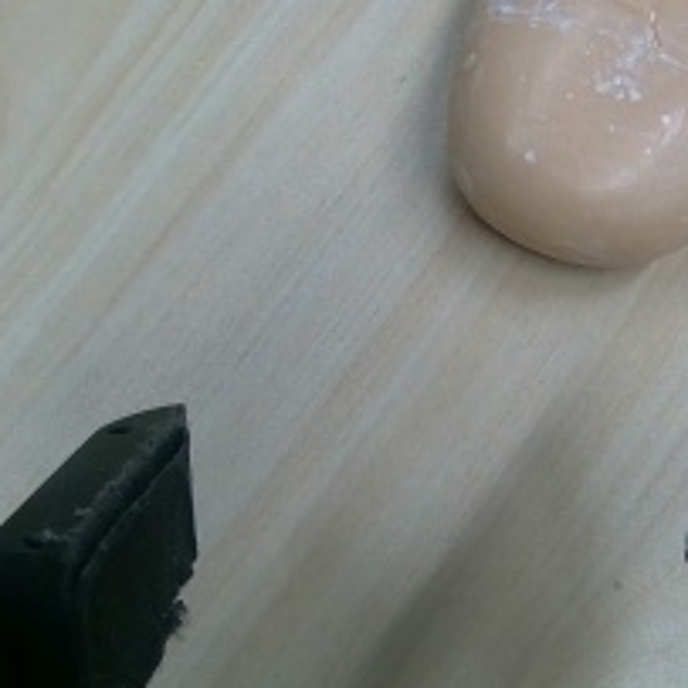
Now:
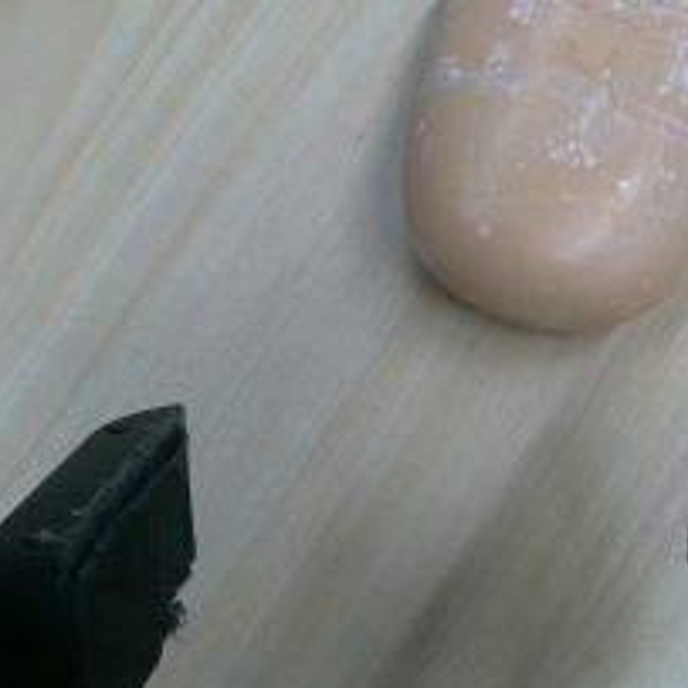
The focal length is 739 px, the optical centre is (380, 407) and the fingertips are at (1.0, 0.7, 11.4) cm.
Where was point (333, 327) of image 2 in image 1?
[371, 254]
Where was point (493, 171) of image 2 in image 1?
[541, 100]
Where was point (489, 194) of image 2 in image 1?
[537, 122]
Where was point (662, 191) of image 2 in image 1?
out of view
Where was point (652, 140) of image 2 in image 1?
out of view
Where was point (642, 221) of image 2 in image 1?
[682, 156]
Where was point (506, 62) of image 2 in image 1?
[556, 2]
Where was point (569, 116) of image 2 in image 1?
[616, 52]
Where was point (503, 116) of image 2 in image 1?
[553, 49]
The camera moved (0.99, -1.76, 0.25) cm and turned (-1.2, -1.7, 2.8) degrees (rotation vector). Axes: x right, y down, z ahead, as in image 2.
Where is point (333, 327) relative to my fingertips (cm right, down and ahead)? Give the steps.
In image 1: (371, 254)
Lens distortion: small
Corrected for the turn = (371, 254) rotated by (1.2, 1.7, -2.8) degrees = (385, 238)
Disparity in y = 238 − 327 = -89 px
Pixels from centre = 238 − 407 = -169 px
Depth = (focal length × move down − pixels from centre × move ahead) / disparity = (739 × (-1.76) − (-169) × 0.25) / (-89) = (-1300.64 − (-42.25)) / (-89) = -1258.39 / (-89) = 14.1 cm
Right of the camera = (x − centre x) × depth / focal length = (333 − 380) × 14.1 / 739 = -0.9 cm
Down from the camera = (y − centre y) × depth / focal length = (327 − 407) × 14.1 / 739 = -1.5 cm
From the fingertips = (right, down, depth) − fingertips = (-0.9, -1.5, 14.1) − (1.0, 0.7, 11.4) = (-1.9, -2.2, 2.7) cm
Would the fingertips close on that exact spot? no
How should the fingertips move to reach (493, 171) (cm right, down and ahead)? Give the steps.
In image 1: (541, 100)
Lens distortion: small
Corrected for the turn = (541, 100) rotated by (1.2, 1.7, -2.8) degrees = (550, 71)
Disparity in y = 71 − 171 = -100 px
Pixels from centre = 71 − 407 = -336 px
Depth = (focal length × move down − pixels from centre × move ahead) / disparity = (739 × (-1.76) − (-336) × 0.25) / (-100) = (-1300.64 − (-84)) / (-100) = -1216.64 / (-100) = 12.2 cm
Right of the camera = (x − centre x) × depth / focal length = (493 − 380) × 12.2 / 739 = 1.9 cm
Down from the camera = (y − centre y) × depth / focal length = (171 − 407) × 12.2 / 739 = -3.9 cm
From the fingertips = (right, down, depth) − fingertips = (1.9, -3.9, 12.2) − (1.0, 0.7, 11.4) = (0.9, -4.6, 0.8) cm
Would the fingertips close on that exact spot? no
